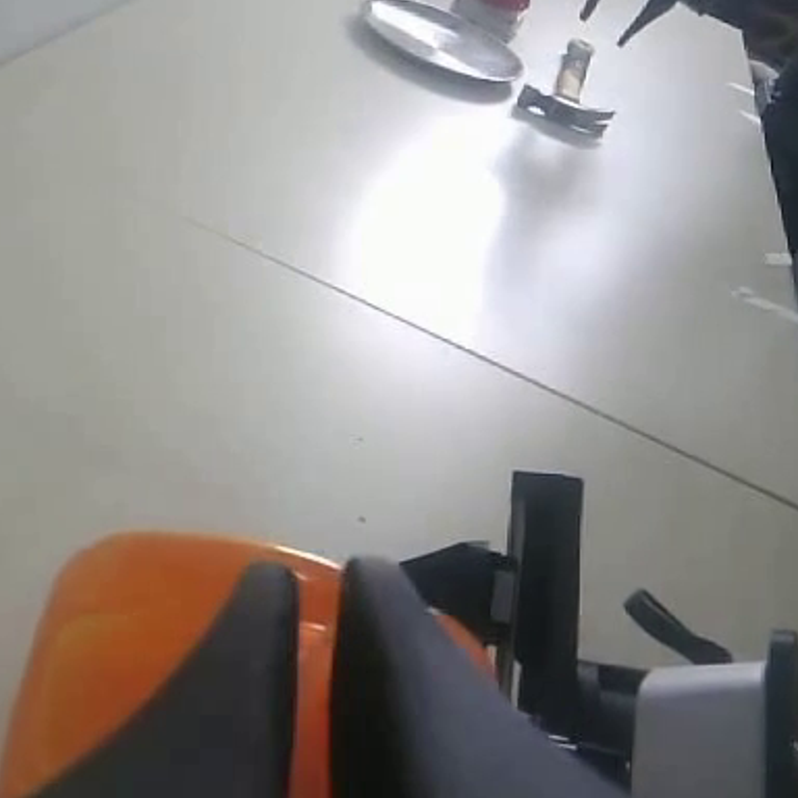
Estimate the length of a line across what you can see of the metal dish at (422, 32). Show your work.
Actual size ≈ 17.2 cm
Opposite edges: (363, 4), (520, 74)
Size in the image = sqrt((520 - 363)^2 + (74 - 4)^2) = 172 px
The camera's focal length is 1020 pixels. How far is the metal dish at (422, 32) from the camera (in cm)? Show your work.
Distance = focal length * actual size / size in the image = 1020 * 17.2 / 172 = 102.0 cm
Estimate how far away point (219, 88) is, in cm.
83.8
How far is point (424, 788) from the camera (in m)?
0.07
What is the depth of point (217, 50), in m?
0.89
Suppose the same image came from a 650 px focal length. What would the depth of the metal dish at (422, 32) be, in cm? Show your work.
Distance = focal length * actual size / size in the image = 650 * 17.2 / 172 = 65.0 cm
